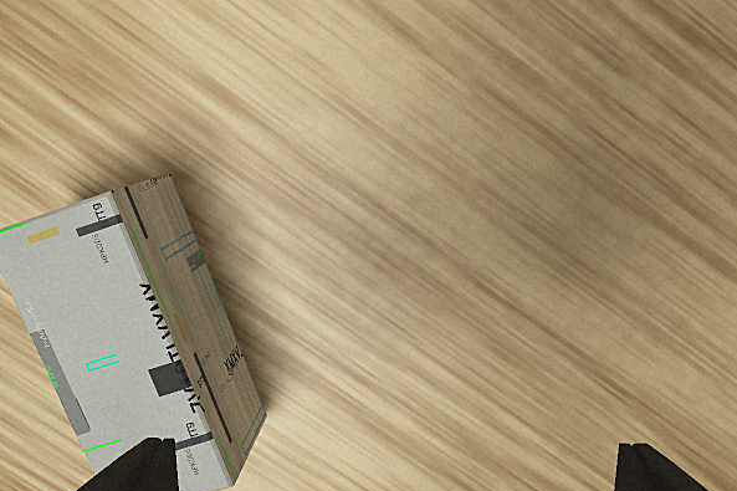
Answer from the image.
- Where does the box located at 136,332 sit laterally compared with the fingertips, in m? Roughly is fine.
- Roughly 0.06 meters left.
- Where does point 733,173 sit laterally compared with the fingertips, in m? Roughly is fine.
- Roughly 0.09 meters right.
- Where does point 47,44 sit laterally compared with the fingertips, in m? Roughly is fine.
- Roughly 0.09 meters left.
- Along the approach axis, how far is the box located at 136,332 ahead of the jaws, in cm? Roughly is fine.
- The box located at 136,332 is 4 centimeters ahead.
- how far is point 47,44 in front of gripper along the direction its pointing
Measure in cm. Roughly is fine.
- Roughly 8 centimeters ahead of the tips.
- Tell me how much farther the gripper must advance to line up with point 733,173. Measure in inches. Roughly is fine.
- 3 inches in the pointing direction.
